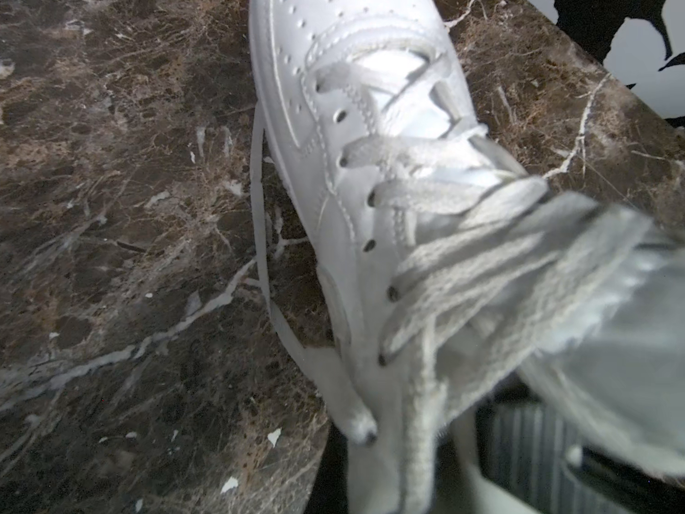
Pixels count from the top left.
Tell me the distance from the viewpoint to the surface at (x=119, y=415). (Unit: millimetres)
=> 164 millimetres.
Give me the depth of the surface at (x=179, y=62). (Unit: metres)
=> 0.232 metres.
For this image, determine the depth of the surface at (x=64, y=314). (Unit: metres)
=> 0.173 metres.
